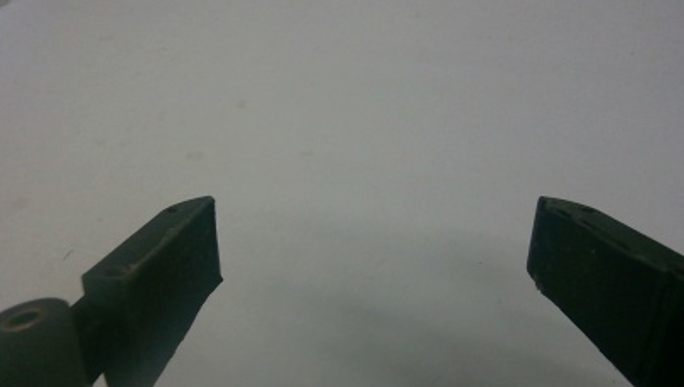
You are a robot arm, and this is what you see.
Along the viewing direction, how far away is pixel column 125, row 327?
(a) 0.029m
(b) 0.060m
(b) 0.060m
Tell me how far into the scene pixel column 585, row 81 sits, measured from the camera.
(a) 0.120m
(b) 0.201m
(b) 0.201m
In terms of depth, which comes first from the camera: pixel column 472, row 230 or pixel column 178, row 367?
(a) pixel column 472, row 230
(b) pixel column 178, row 367
(b) pixel column 178, row 367
Is pixel column 218, row 144 nearer the camera than pixel column 414, row 191 is?
(a) No
(b) Yes
(a) No
What's the spatial distance between pixel column 585, row 81 and pixel column 218, row 144?
(a) 0.203m
(b) 0.108m
(c) 0.057m
(a) 0.203m
Tell me how far into the scene pixel column 352, row 338 sits, measured from the camera.
(a) 0.129m
(b) 0.087m
(a) 0.129m
